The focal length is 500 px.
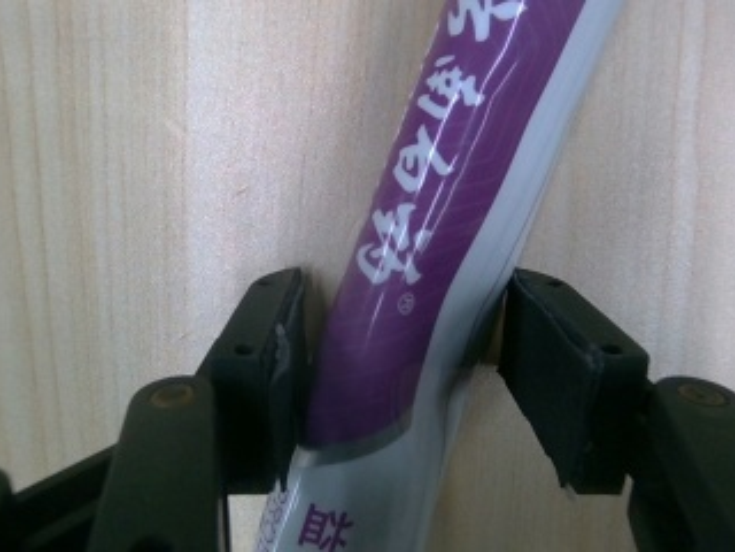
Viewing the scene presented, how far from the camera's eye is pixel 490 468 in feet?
0.37

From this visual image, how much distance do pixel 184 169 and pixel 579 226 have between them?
86 mm

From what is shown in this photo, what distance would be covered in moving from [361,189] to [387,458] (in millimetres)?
55

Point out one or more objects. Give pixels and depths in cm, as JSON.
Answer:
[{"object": "tube", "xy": [432, 208], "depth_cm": 7.6}]

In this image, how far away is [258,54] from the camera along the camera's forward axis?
4.11 inches

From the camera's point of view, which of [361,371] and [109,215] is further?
[109,215]

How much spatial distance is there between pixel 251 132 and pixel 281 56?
1.7 cm

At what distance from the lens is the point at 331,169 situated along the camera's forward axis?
0.11 metres

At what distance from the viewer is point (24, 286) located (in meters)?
0.11

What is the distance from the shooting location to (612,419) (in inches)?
2.73

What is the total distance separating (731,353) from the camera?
0.11 meters

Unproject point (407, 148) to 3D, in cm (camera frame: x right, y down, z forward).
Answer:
(0.6, -2.0, 7.7)

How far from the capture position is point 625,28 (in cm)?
10.5

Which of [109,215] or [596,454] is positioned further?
[109,215]

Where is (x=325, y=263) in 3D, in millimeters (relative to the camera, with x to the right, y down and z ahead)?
(-9, -3, 109)

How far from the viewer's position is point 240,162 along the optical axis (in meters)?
0.11

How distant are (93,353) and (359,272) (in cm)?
6.9

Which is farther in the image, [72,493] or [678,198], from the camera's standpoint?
[678,198]
